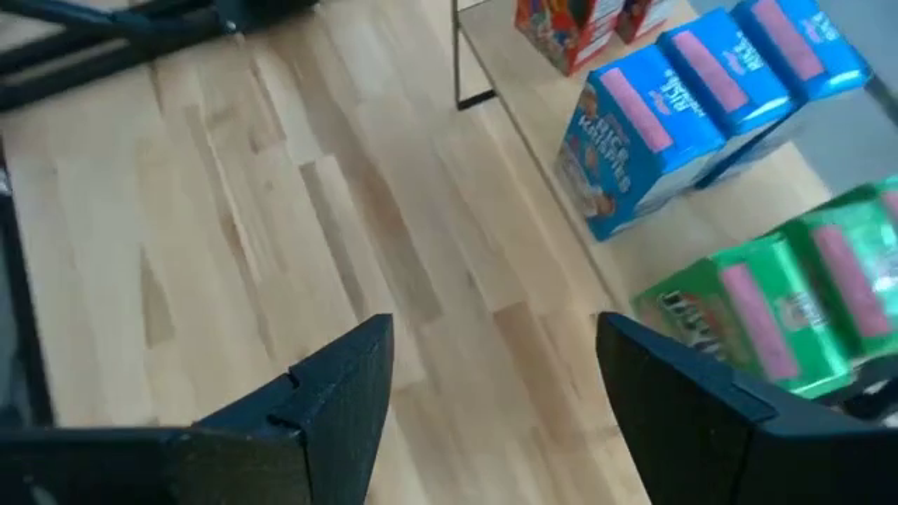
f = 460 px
approach-axis distance from the fingertips to the green cereal box at [843, 237]	11 cm
lateral move to align with the blue cereal box at [643, 139]	Right 9 cm
the green cereal box at [843, 237] offset from gripper (L/R)	Right 18 cm
the blue cereal box at [643, 139] camera depth	24 cm
